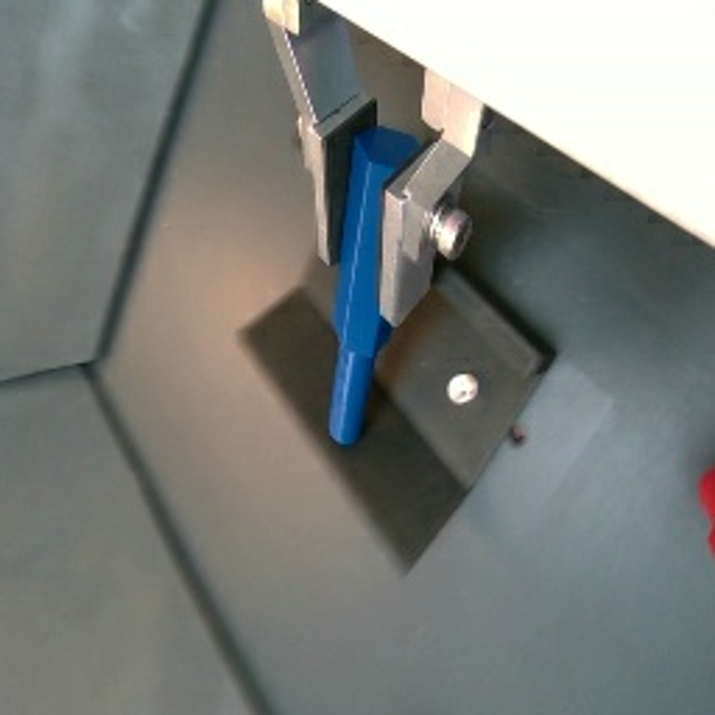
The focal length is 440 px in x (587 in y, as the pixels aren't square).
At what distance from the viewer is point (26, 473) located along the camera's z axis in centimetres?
32.8

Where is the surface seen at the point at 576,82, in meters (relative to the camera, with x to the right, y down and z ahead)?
(0.030, -0.027, 0.057)

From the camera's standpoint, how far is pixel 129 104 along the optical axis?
29.2cm

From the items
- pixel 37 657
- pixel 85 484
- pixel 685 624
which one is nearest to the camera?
pixel 685 624

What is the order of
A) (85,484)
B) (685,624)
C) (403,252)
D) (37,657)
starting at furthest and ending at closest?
1. (85,484)
2. (37,657)
3. (685,624)
4. (403,252)

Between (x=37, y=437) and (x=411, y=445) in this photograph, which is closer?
(x=411, y=445)

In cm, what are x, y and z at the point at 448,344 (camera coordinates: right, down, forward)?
(4.4, -0.4, 19.6)

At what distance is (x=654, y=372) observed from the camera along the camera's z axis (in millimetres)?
161

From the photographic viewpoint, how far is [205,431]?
11.59 inches

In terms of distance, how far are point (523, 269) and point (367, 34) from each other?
0.123 meters

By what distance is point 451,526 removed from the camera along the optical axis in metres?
0.204

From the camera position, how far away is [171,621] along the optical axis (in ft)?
0.939

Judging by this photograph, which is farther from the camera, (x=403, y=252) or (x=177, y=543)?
(x=177, y=543)

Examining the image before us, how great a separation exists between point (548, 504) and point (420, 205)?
12.5 cm

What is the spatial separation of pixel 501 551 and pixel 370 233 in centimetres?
12.4

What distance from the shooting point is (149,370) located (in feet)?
1.070

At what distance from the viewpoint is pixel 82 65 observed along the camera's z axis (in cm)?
28.2

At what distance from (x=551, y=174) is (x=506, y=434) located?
0.084 metres

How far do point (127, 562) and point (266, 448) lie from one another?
0.129 m

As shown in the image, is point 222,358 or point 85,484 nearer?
point 222,358

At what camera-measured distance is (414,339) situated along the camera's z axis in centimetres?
20.5

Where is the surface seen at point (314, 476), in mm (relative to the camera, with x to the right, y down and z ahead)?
(-20, 50, 246)

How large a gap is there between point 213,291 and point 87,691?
0.203m
